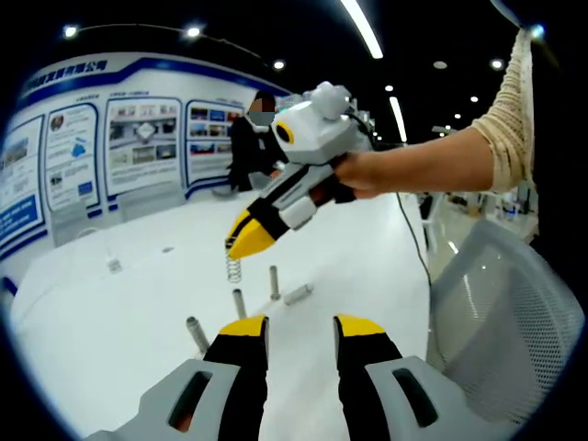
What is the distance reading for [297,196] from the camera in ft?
0.575

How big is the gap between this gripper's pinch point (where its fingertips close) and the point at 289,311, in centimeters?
16.8

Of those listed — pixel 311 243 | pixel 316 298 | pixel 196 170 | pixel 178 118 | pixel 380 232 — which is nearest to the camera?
pixel 316 298

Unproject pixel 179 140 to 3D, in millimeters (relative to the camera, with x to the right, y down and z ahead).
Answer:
(-1345, -973, 1794)

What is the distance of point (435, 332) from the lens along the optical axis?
0.195 m

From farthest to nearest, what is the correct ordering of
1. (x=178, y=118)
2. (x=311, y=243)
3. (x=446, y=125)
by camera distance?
1. (x=446, y=125)
2. (x=178, y=118)
3. (x=311, y=243)

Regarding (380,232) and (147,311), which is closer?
(147,311)

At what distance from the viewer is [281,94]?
9.874 feet

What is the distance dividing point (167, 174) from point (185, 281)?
2.028 metres

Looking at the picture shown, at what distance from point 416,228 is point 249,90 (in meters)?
2.987

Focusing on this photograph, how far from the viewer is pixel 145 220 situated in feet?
2.373

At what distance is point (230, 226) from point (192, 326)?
0.504 meters

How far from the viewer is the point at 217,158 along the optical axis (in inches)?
90.62

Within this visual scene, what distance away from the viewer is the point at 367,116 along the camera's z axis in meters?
3.123

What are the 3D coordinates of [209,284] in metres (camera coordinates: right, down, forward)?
(-0.161, 0.110, 0.325)

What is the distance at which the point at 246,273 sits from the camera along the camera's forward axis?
36.9cm

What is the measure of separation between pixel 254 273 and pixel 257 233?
213 mm

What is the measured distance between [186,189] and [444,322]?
8.076 feet

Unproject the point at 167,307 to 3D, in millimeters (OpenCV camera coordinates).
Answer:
(-212, 135, 248)

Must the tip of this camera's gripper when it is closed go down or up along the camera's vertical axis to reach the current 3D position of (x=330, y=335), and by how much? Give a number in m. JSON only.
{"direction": "down", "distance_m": 0.085}

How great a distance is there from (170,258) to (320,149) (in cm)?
43.6

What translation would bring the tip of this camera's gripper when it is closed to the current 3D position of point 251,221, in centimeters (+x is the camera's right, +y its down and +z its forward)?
(-4.8, -6.1, 7.3)

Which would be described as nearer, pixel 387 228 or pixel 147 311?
pixel 147 311

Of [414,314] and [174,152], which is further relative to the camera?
[174,152]

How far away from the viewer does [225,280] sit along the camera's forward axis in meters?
0.340

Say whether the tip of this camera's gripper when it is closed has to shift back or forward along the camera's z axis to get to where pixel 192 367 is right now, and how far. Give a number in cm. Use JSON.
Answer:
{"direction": "back", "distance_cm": 6.6}

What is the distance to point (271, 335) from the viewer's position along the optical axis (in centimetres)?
22.3
